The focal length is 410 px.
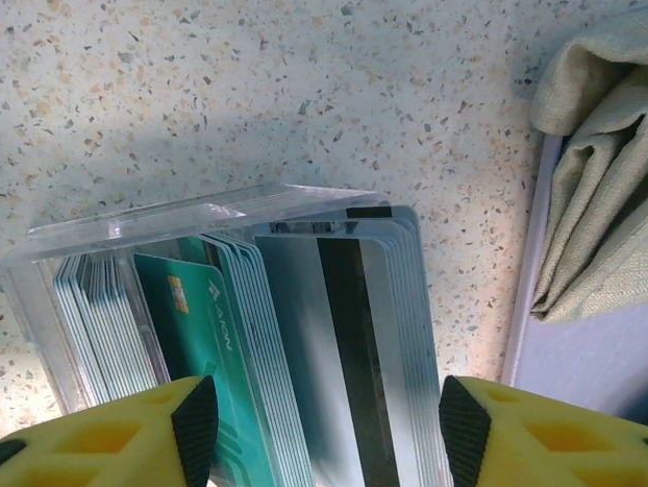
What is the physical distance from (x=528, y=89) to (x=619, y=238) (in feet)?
0.22

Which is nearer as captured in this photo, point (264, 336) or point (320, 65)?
point (264, 336)

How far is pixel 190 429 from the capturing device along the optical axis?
0.08 meters

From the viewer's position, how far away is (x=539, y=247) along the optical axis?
156 mm

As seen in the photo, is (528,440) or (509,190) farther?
(509,190)

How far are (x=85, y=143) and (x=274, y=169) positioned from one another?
66 mm

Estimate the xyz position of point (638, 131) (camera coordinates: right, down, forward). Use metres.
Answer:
(0.095, -0.034, 0.123)

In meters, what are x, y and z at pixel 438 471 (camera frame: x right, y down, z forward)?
(0.029, 0.059, 0.104)

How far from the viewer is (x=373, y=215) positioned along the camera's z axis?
0.09m

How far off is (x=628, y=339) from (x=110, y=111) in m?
0.24

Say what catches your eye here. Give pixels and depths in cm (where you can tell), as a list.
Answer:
- folded beige cloth [598,168]: 13.2 cm
- lilac mat [582,356]: 18.5 cm
- credit cards [343,346]: 10.2 cm
- clear slotted rack [177,214]

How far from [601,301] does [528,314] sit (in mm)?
29

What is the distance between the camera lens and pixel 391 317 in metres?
0.09

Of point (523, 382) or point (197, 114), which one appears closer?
point (197, 114)

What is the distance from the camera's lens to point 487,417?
0.229 ft

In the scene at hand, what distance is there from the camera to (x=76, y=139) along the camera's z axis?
14.1 cm

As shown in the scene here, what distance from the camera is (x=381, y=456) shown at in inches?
4.23

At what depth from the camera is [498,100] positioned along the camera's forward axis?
0.515ft
